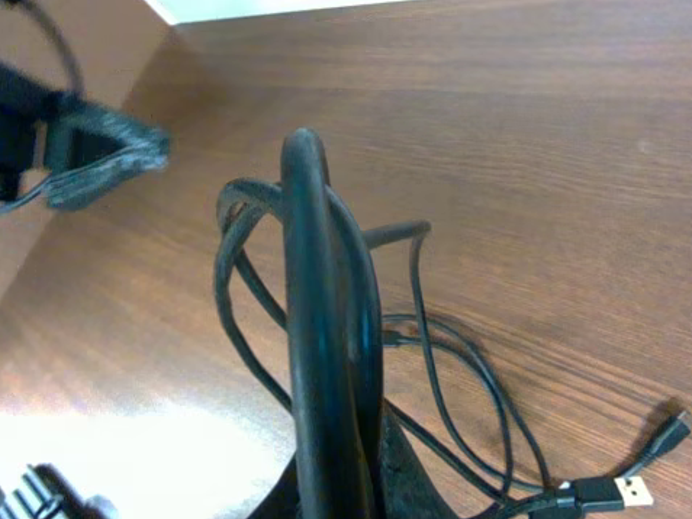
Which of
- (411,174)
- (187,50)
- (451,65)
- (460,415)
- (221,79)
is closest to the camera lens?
(460,415)

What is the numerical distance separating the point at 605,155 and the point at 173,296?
1.716ft

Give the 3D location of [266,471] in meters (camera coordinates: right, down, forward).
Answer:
(-0.075, 0.202, 0.450)

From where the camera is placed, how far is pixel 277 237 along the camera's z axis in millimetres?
570

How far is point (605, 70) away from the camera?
438mm

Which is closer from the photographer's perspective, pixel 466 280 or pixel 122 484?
pixel 466 280

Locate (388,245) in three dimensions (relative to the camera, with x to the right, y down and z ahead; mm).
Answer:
(44, -14, 483)

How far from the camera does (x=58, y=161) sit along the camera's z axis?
0.845 feet

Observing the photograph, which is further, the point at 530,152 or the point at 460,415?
the point at 530,152

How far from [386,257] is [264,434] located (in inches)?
8.37

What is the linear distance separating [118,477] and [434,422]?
383 mm

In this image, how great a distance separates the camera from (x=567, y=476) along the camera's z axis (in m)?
0.325

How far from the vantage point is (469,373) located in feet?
1.280

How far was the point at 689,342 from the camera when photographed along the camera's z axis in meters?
0.320

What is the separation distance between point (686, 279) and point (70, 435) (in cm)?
70.0

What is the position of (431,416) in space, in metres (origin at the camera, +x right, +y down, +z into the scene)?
(0.072, 0.131, 0.391)

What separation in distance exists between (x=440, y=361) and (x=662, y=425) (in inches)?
6.52

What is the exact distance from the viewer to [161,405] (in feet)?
1.818

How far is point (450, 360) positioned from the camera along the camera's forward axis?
0.402 metres

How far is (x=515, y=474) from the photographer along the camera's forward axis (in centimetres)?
34.3

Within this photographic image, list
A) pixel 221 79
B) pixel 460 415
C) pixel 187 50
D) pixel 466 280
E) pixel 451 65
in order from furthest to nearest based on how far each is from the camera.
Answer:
pixel 187 50 > pixel 221 79 > pixel 451 65 > pixel 466 280 > pixel 460 415

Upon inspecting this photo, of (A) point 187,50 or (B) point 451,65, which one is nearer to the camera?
(B) point 451,65

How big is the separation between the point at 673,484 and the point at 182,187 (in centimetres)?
67.2
